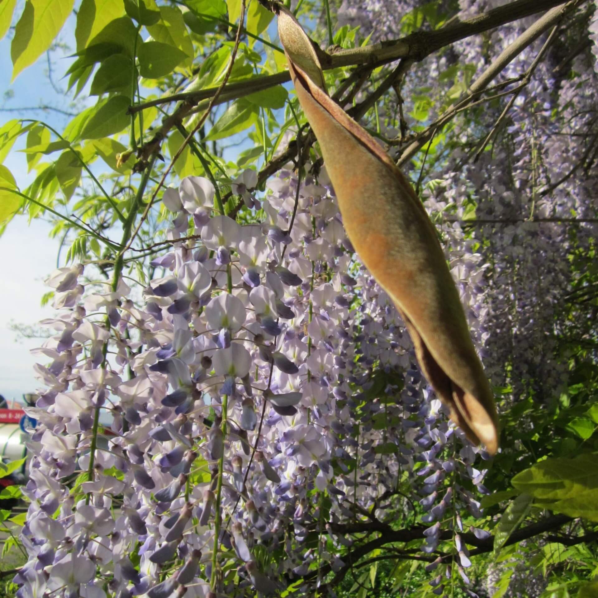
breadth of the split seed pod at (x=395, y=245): 23 mm
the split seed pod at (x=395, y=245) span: 149 mm
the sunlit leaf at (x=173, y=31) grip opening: 20 mm
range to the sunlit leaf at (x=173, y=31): 498 mm
